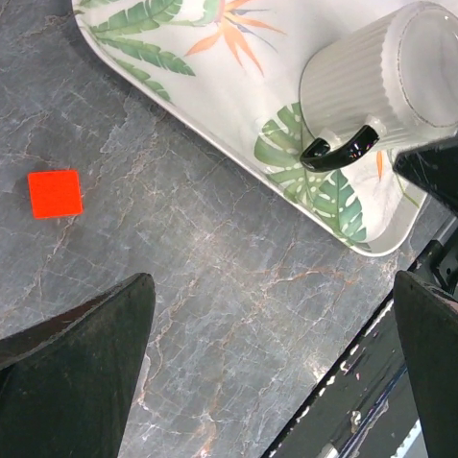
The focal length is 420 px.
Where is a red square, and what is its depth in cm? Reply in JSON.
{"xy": [54, 186], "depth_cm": 22.6}
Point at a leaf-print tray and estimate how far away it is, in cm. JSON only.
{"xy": [212, 52], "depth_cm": 28.7}
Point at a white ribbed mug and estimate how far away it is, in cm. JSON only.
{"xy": [388, 88], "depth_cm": 24.5}
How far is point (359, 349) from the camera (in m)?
0.37
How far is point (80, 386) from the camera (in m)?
0.09
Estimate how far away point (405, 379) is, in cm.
39.0
